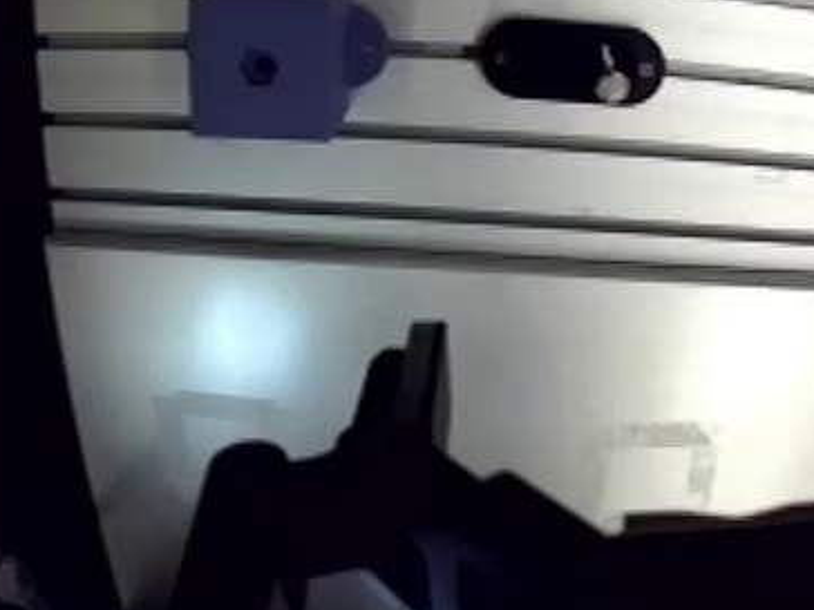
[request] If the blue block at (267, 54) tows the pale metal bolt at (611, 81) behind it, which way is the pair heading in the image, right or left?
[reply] Left.
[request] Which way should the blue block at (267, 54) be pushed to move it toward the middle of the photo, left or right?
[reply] Right.
